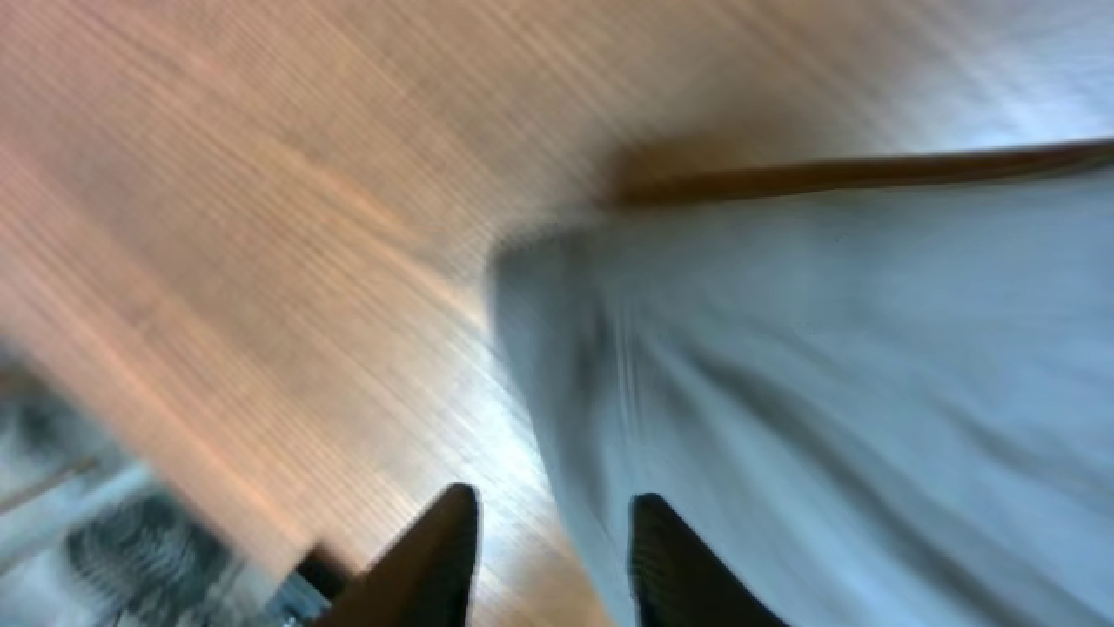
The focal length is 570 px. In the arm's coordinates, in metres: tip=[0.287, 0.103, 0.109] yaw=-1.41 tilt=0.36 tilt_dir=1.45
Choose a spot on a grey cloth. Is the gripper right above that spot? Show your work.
Grey cloth: pixel (813, 363)
Spot straight below the gripper: (667, 304)
Error right in the image: about 0.049 m
Error up in the image: about -0.014 m
Image right, in the arm's axes = (cos(yaw), sin(yaw)) = (cos(-1.41), sin(-1.41)) = (0.160, -0.987)
Image up, in the arm's axes = (-sin(yaw), cos(yaw)) = (0.987, 0.160)
Move = error right * image right + error up * image up = 0.049 * (0.160, -0.987) + (-0.014) * (0.987, 0.160) = (-0.006, -0.051) m
Target = tip + move = (0.287, 0.103) + (-0.006, -0.051) = (0.281, 0.052) m
Distance to move = sqrt((-0.006)^2 + (-0.051)^2) = 0.051 m
Lined up (within 0.02 m)? 0.051 >= 0.02, so no
